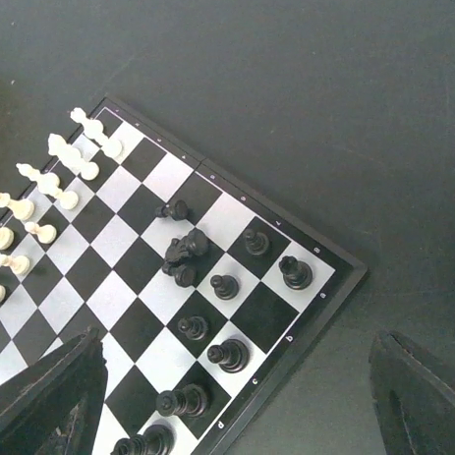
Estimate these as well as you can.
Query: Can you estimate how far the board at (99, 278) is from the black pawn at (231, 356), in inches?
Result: 4.8 inches.
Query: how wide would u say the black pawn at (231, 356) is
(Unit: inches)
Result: 0.9 inches.
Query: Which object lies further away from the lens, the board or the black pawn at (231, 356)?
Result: The board.
